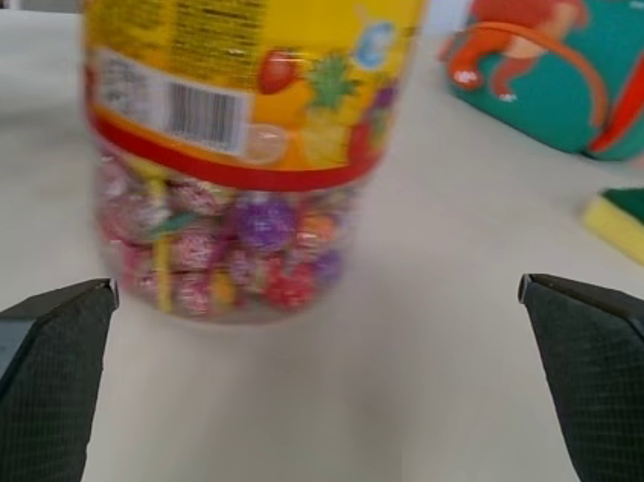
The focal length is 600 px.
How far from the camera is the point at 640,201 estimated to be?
43.6cm

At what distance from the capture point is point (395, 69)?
0.808 ft

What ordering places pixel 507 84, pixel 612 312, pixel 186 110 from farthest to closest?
pixel 507 84 → pixel 186 110 → pixel 612 312

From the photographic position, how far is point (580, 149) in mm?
584

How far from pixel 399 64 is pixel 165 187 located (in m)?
0.11

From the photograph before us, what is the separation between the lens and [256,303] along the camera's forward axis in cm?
28.1

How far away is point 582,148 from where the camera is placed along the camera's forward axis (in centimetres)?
58.1

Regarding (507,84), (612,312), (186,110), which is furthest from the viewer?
(507,84)

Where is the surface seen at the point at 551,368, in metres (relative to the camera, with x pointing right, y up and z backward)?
(0.036, -0.020, -0.096)

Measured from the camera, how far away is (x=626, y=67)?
55.3cm

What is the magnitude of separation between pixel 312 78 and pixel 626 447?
6.94 inches

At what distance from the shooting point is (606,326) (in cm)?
8.0

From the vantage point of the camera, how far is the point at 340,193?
268 millimetres

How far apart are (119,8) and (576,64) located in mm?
486

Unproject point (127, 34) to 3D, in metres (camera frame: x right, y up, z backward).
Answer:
(-0.071, 0.076, -0.217)

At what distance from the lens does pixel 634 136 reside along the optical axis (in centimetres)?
56.4

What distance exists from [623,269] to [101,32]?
346mm

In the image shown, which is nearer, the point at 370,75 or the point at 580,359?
the point at 580,359

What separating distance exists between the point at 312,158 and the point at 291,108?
0.081 ft

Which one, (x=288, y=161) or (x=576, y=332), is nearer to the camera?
(x=576, y=332)

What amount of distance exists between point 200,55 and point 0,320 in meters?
0.16

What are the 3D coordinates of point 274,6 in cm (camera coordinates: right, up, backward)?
(-1.6, 7.9, -20.4)

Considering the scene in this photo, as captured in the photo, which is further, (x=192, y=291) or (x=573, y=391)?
(x=192, y=291)
